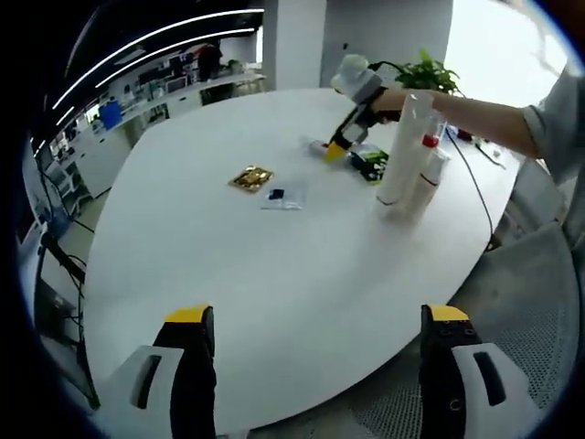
> Work out how far point <266, 190> is from the camera's viewpoint.
0.306m.
> am i right that point <335, 302> is further from camera than point <188, 82>
No.
> Point <188, 82> is how far from point <266, 190>?
3.789m.
> For this image, determine the depth of point <159, 249>.
0.219m.
